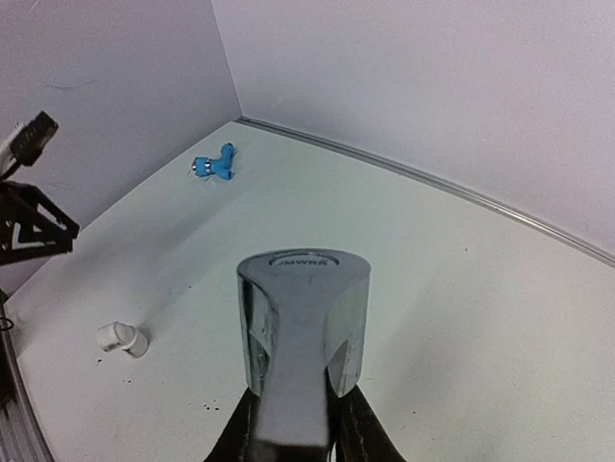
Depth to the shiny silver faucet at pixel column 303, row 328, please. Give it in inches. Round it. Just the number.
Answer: 3
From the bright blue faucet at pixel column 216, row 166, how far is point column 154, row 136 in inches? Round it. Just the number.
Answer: 8
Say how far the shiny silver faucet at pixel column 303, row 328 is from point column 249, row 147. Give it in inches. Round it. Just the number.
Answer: 26
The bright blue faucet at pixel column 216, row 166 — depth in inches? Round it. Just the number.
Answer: 25
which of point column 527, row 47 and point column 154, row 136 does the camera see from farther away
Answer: point column 154, row 136
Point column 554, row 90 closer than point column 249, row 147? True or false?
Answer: True.
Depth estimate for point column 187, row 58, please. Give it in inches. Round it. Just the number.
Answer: 26
